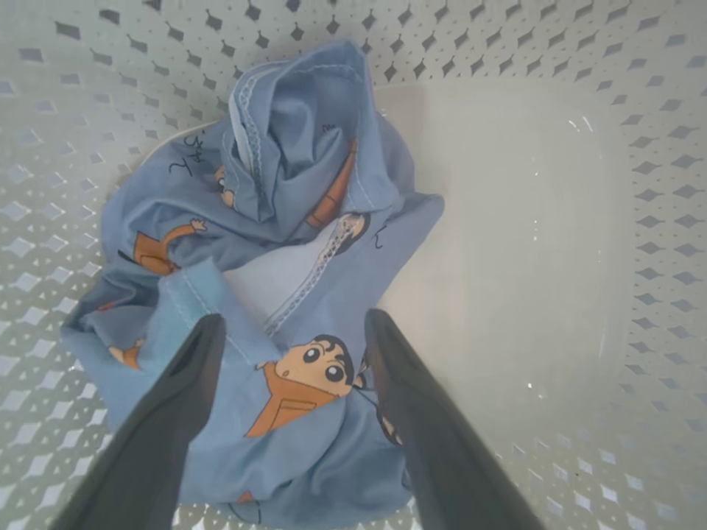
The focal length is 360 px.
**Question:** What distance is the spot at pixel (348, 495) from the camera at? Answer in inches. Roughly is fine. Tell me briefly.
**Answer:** Roughly 6in from the viewpoint.

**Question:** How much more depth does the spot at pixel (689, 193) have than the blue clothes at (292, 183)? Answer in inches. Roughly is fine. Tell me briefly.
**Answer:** 1in.

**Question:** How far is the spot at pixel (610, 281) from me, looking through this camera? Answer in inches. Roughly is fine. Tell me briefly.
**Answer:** Its depth is about 7in.

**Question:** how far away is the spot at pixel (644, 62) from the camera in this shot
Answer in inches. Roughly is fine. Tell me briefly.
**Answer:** The spot at pixel (644, 62) sits about 5in away.

